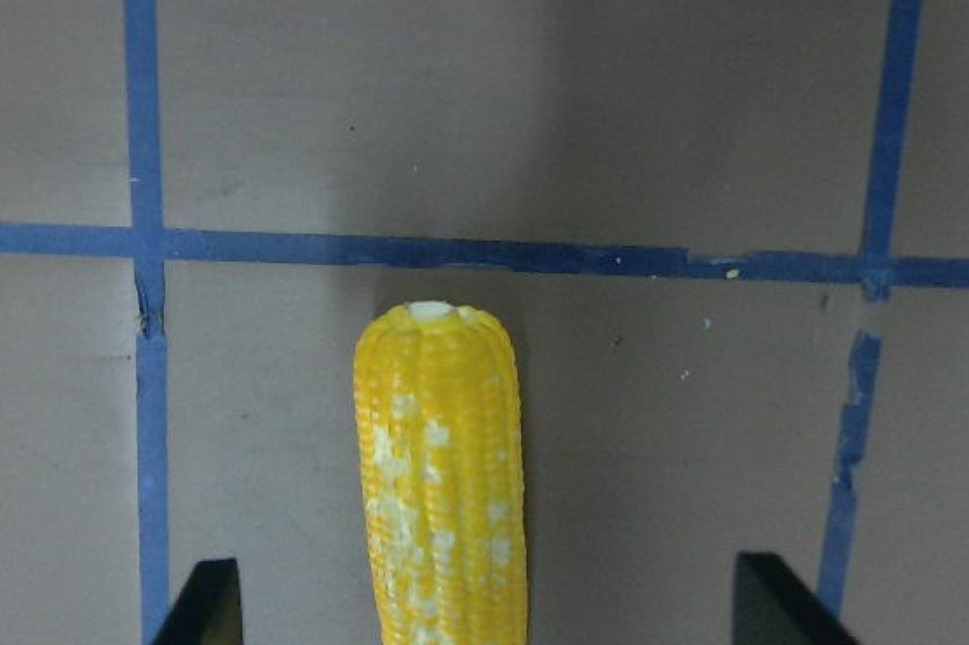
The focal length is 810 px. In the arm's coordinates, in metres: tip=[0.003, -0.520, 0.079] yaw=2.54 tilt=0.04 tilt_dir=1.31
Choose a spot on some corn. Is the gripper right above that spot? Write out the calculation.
Corn: pixel (438, 408)
Spot straight below the gripper: (460, 456)
Offset right in the image ≈ -0.006 m
Offset up in the image ≈ 0.014 m
Image right, in the arm's axes = (cos(yaw), sin(yaw)) = (cos(2.54), sin(2.54)) = (-0.824, 0.566)
Image up, in the arm's axes = (-sin(yaw), cos(yaw)) = (-0.566, -0.824)
Move = offset right * image right + offset up * image up = -0.006 * (-0.824, 0.566) + 0.014 * (-0.566, -0.824) = (-0.003, -0.015) m
Goal = tip + move = (0.003, -0.520) + (-0.003, -0.015) = (0.000, -0.535) m
Distance to move = sqrt((-0.003)^2 + (-0.015)^2) = 0.015 m
Lined up (within 0.02 m)? 0.015 < 0.02, so yes
